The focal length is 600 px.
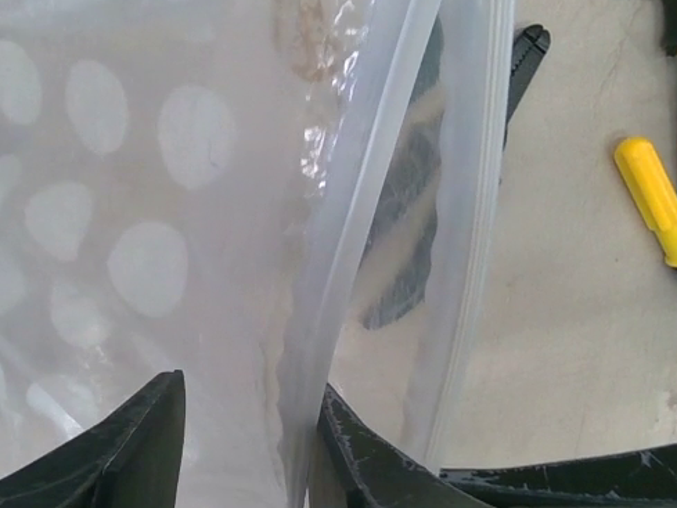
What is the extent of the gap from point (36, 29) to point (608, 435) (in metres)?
0.400

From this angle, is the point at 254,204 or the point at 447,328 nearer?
the point at 254,204

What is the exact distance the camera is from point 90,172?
0.276 m

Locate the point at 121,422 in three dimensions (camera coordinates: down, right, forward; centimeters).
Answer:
(3.0, -3.9, 10.1)

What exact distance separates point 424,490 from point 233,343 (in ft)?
0.790

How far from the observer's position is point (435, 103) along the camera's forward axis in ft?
0.997

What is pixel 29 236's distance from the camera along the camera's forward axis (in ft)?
0.900

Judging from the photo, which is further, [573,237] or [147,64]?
[573,237]

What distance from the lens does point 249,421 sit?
0.318m

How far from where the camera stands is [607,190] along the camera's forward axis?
357 millimetres

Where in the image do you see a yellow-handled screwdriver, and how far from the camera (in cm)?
(659, 206), 34.9 cm

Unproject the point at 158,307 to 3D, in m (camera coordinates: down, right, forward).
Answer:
(0.028, -0.092, 0.296)

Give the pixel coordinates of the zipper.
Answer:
(378, 146)

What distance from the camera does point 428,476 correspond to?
0.086 meters

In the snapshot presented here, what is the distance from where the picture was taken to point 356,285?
326 millimetres

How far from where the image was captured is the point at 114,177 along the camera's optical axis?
27.9cm

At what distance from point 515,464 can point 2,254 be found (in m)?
0.322

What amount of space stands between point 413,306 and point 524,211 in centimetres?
8.1

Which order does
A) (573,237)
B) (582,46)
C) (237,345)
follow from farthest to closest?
1. (573,237)
2. (582,46)
3. (237,345)
